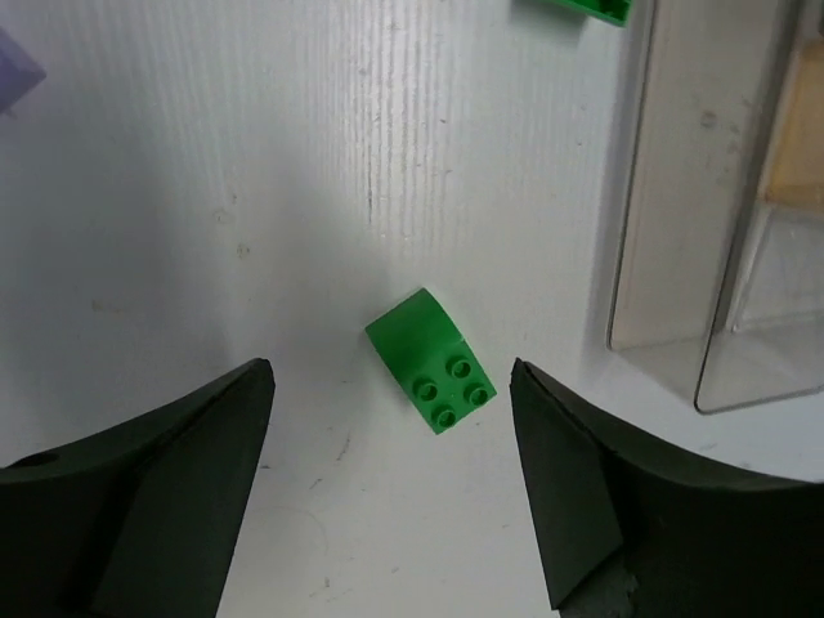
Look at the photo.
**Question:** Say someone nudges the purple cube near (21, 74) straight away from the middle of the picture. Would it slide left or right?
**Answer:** Left

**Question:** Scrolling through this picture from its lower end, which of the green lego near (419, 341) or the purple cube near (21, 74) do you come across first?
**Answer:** The green lego

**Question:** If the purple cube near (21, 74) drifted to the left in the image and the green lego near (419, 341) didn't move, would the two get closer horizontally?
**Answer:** No

